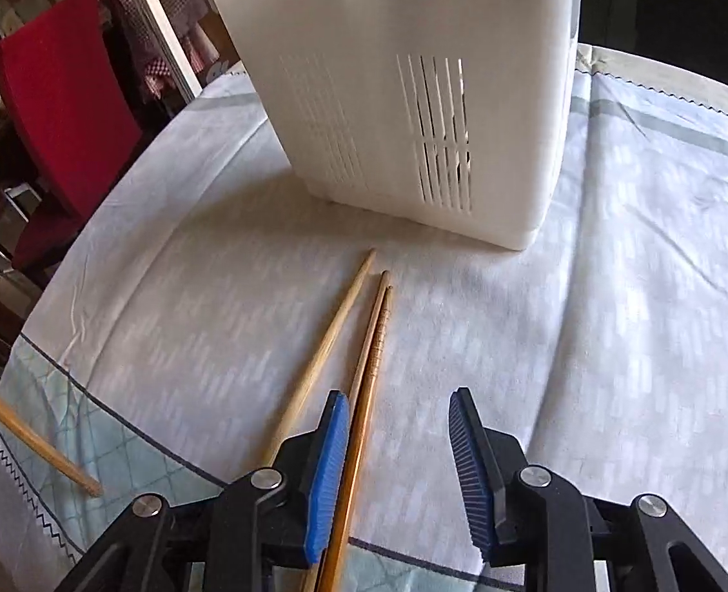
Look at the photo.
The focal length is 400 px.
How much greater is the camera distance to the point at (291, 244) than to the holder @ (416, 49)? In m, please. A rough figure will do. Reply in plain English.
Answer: Looks like 0.10 m.
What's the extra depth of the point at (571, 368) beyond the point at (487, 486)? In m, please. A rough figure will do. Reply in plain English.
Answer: The point at (571, 368) sits 0.07 m further back.
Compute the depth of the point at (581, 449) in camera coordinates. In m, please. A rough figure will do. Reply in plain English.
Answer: I'd estimate 0.12 m.
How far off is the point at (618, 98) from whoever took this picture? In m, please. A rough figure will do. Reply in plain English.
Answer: The camera is 0.23 m from the point at (618, 98).
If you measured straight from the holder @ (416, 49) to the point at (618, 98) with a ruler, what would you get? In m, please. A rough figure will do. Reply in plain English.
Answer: I'd say 0.22 m.
